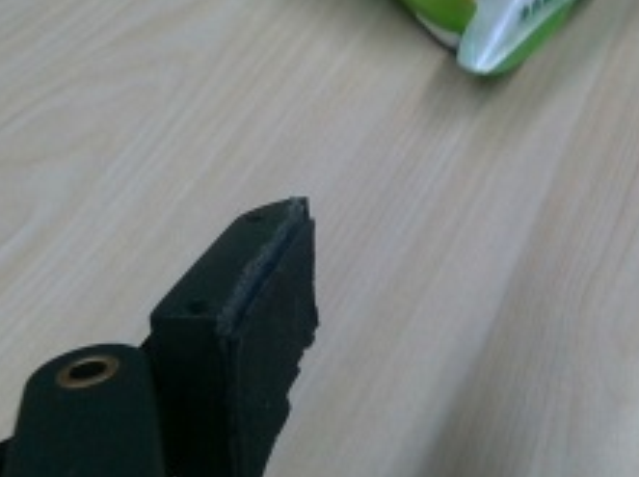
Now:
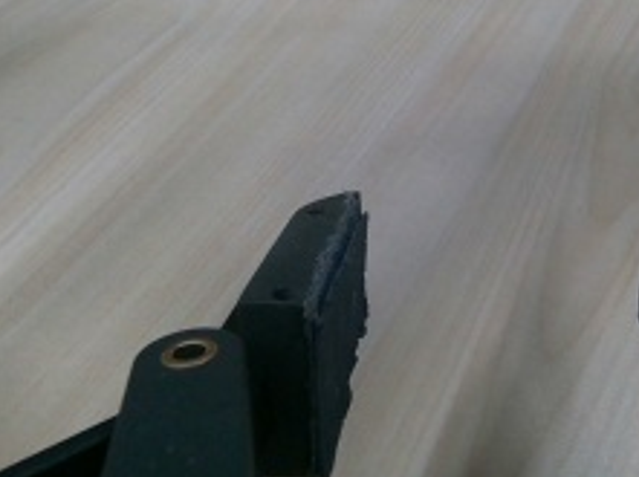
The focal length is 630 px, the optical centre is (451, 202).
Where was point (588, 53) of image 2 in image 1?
[560, 271]
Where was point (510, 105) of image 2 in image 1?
[463, 360]
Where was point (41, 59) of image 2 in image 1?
out of view
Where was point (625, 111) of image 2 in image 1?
[607, 365]
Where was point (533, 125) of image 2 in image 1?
[492, 393]
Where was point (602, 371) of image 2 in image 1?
out of view
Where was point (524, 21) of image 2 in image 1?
[482, 220]
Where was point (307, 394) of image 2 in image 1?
on the gripper
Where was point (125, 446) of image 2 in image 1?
on the gripper
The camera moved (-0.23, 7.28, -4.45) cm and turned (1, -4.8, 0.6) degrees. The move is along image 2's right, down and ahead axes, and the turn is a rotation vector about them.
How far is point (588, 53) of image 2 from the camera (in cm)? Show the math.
In image 1: (560, 271)
Lens distortion: small
Without the rotation = (560, 271) rotated by (-1, 4.8, -0.6) degrees = (616, 282)
Disparity in y = 282 - 53 = 229 px
Pixels from centre = 282 - 202 = 80 px
Depth = (focal length × move down - pixels from centre × move ahead) / disparity = (630 × 7.28 - 80 × (-4.45)) / 229 = (4586.4 - (-356)) / 229 = 4942.4 / 229 = 21.6 cm
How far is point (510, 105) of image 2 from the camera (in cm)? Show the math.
In image 1: (463, 360)
Lens distortion: small
Without the rotation = (463, 360) rotated by (-1, 4.8, -0.6) degrees = (518, 372)
Disparity in y = 372 - 105 = 267 px
Pixels from centre = 372 - 202 = 170 px
Depth = (focal length × move down - pixels from centre × move ahead) / disparity = (630 × 7.28 - 170 × (-4.45)) / 267 = (4586.4 - (-756.5)) / 267 = 5342.9 / 267 = 20.0 cm
